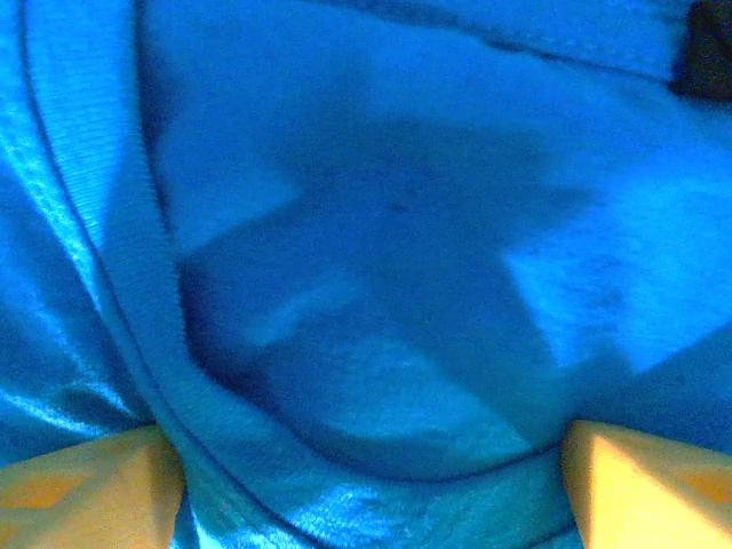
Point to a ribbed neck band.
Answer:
(126,262)

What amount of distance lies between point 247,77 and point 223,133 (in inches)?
0.43

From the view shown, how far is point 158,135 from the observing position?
8.0cm

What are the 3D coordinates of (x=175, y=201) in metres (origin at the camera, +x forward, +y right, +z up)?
(0.081, -0.035, 0.014)

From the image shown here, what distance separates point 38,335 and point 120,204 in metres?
0.030

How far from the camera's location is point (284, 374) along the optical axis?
0.087 meters

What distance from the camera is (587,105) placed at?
0.260 feet

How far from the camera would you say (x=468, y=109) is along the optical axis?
3.12 inches

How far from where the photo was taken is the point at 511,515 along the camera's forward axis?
0.304ft

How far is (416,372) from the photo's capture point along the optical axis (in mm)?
86

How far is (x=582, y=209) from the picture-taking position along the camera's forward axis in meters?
0.080

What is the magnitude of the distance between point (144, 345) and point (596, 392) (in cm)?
8.7

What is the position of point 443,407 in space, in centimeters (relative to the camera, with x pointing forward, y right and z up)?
(8.7, 1.5, -2.5)

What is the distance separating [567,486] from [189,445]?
0.253 feet

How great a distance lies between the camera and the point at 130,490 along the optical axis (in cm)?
7.3
